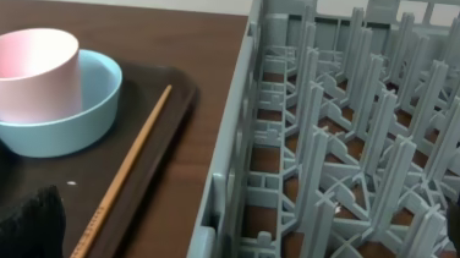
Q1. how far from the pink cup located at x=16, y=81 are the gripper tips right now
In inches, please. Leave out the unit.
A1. 9.6

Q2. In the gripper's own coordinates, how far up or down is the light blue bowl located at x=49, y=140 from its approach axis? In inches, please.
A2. 4.1 down

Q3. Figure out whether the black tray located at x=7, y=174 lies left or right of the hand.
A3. left

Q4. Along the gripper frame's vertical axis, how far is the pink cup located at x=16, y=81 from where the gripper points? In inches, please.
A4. 1.9 down

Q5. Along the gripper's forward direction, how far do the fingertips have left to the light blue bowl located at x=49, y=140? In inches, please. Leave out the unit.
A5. 7.3

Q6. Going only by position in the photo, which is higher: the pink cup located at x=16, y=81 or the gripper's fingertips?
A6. the pink cup located at x=16, y=81

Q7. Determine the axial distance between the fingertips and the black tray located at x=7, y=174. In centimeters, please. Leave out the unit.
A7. 17.5

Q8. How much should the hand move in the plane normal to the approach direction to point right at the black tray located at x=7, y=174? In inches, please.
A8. 7.6 left, then 5.1 down

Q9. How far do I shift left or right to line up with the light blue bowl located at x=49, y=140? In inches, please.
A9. 6.2 left

